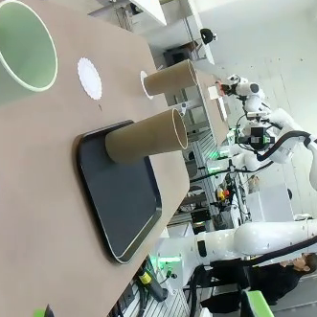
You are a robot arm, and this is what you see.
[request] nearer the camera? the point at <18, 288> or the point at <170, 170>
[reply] the point at <18, 288>
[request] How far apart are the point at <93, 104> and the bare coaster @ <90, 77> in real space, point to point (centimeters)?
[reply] approx. 6.2cm
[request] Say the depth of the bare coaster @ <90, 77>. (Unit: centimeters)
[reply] approx. 72.7cm
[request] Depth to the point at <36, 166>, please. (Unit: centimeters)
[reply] approx. 49.3cm
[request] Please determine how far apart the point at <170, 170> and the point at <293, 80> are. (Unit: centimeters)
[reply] approx. 412.9cm
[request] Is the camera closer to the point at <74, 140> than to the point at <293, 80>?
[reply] yes
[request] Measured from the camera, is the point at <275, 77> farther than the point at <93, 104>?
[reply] yes
